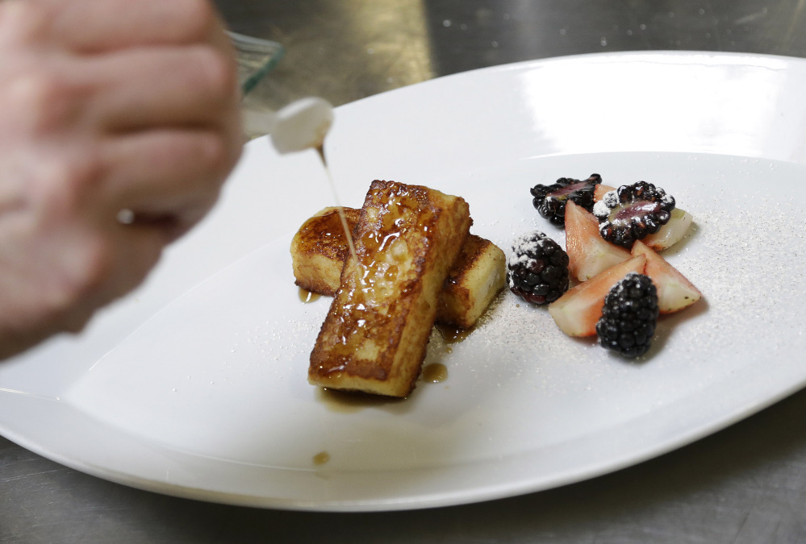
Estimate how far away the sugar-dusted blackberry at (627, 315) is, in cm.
51.9
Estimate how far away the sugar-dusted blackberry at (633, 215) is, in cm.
55.4
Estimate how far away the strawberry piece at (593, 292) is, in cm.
53.8
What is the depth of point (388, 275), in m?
0.54
